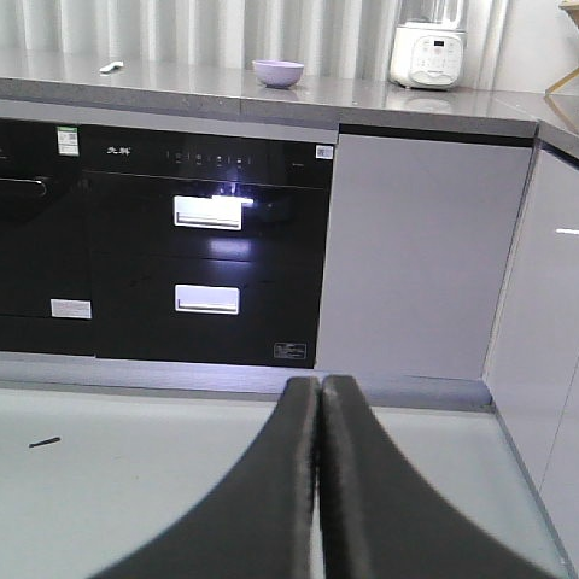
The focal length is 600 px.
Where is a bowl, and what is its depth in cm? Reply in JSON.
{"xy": [276, 72], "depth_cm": 150.3}
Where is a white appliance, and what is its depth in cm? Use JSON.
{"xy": [428, 45], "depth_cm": 171.2}
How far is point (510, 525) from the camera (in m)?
1.335
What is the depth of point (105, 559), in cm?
117.3
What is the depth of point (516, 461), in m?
1.520
